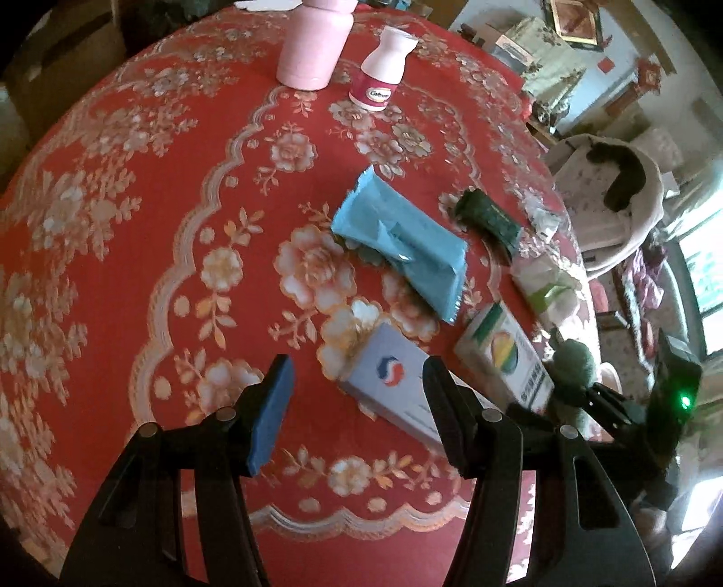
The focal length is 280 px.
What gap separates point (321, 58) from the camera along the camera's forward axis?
219 mm

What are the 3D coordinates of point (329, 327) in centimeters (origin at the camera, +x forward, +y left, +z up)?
(17.4, 1.8, -2.0)

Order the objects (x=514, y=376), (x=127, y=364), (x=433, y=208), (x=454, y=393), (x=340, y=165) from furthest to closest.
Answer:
1. (x=433, y=208)
2. (x=340, y=165)
3. (x=514, y=376)
4. (x=127, y=364)
5. (x=454, y=393)

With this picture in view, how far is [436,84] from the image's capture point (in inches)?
15.72

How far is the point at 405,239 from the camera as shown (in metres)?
0.190

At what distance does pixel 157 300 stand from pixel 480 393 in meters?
0.239

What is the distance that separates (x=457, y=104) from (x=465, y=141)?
136mm

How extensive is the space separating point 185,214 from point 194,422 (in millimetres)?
137

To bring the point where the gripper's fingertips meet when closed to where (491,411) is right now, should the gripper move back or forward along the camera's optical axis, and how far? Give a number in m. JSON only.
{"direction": "back", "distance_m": 0.055}

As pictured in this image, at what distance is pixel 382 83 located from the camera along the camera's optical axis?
0.791 ft

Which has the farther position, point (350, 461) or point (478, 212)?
point (478, 212)

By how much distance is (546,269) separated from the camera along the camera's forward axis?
0.233 m

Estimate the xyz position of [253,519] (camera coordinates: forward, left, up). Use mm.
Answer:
(114, 61, -131)

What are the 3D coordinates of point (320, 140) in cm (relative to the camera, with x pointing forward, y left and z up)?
(23.0, 3.5, 14.4)

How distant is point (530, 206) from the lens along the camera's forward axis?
1.012 feet

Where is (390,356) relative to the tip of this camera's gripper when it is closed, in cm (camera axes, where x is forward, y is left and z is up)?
(3.0, -1.9, -0.1)

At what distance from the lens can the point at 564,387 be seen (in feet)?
0.649

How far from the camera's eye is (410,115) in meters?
0.306

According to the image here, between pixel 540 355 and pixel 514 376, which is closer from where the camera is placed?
pixel 514 376

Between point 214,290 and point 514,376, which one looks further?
point 514,376

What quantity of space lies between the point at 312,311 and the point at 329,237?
57 millimetres

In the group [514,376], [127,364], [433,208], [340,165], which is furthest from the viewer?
[433,208]

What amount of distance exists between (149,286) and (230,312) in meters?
0.059

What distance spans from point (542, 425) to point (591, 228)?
2.710ft

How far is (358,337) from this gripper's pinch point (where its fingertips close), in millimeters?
48

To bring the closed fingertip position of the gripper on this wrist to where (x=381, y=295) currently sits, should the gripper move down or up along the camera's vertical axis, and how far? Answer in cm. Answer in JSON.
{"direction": "up", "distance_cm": 3.4}

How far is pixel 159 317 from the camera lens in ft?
0.448
